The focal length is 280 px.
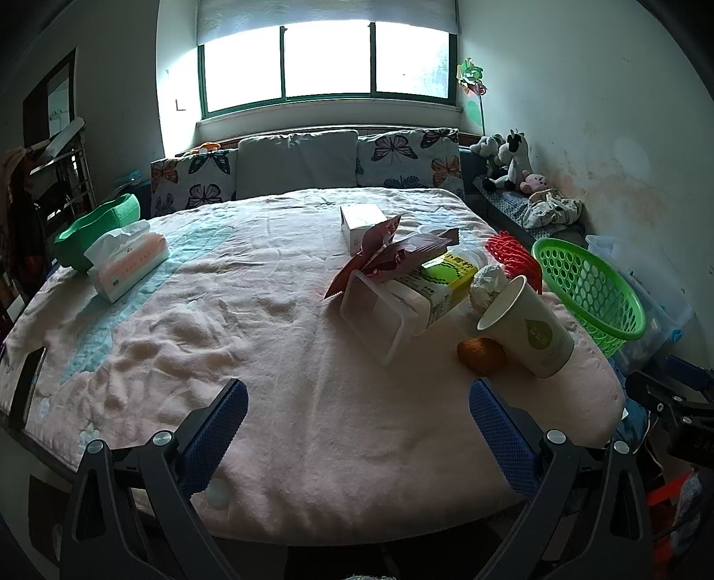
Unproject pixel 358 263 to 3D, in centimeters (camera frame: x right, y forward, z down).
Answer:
(0.2, 26.8, -3.9)

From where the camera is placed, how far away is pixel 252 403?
213 mm

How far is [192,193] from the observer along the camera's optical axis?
3.573 ft

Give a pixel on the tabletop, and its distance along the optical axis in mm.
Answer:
[267, 357], 254 mm

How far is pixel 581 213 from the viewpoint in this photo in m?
0.873

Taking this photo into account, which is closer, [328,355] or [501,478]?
[501,478]

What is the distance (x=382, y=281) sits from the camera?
26.9 centimetres

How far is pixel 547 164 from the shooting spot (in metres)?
1.025

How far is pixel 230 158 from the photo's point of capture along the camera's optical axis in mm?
1104

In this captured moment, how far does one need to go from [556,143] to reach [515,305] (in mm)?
1371

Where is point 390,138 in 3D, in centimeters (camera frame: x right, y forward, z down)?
(16.7, 114.2, -79.5)

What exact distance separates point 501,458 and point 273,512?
0.510ft

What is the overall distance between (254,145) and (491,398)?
4.614 feet

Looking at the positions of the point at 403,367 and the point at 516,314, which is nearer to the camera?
the point at 516,314

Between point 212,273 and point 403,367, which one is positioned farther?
point 212,273

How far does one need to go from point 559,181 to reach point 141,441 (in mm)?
1614

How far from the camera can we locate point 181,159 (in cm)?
102.7

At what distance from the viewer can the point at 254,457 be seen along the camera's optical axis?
175 millimetres
